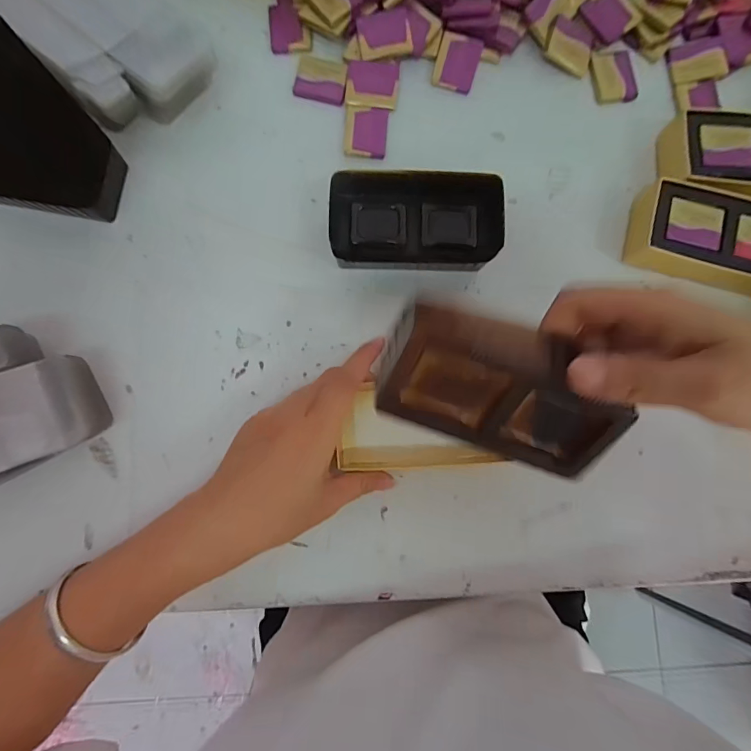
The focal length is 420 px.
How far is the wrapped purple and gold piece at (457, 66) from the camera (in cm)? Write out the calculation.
Endpoints: (465, 35), (448, 90)
Real size ≈ 4.5 cm
Size in the image = √((465 - 448)² + (90 - 35)²) = 58 px
Depth = focal length × real size / size in the image = 420 × 4.5 / 58 = 32.6 cm
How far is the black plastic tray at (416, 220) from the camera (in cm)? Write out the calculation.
Endpoints: (328, 218), (505, 222)
Real size ≈ 12.6 cm
Size in the image = √((505 - 328)² + (222 - 218)²) = 177 px
Depth = focal length × real size / size in the image = 420 × 12.6 / 177 = 29.9 cm
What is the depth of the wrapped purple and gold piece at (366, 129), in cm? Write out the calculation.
Endpoints: (366, 107), (366, 158)
Real size ≈ 3.9 cm
Size in the image = 158 - 107 = 51 px
Depth = focal length × real size / size in the image = 420 × 3.9 / 51 = 32.1 cm
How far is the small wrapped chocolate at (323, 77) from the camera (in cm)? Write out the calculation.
Endpoints: (296, 74), (345, 85)
Real size ≈ 3.9 cm
Size in the image = √((345 - 296)² + (85 - 74)²) = 50 px
Depth = focal length × real size / size in the image = 420 × 3.9 / 50 = 32.8 cm
